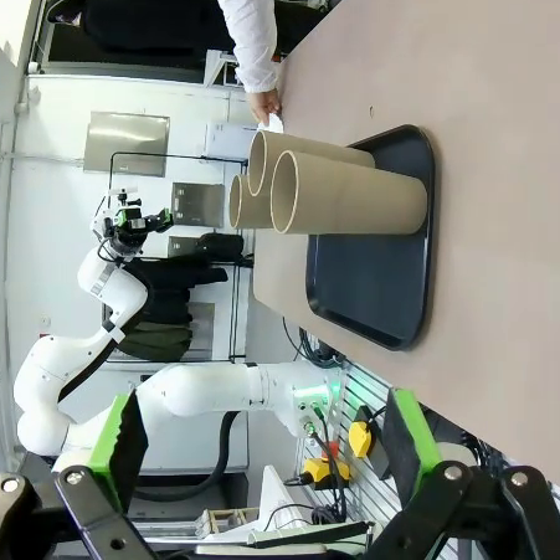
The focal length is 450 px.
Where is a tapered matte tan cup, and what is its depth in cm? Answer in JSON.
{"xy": [322, 196], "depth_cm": 42.1}
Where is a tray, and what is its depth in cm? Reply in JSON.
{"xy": [366, 281], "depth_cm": 59.7}
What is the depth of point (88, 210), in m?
4.00
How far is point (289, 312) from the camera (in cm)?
90.7
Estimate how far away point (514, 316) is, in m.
0.34
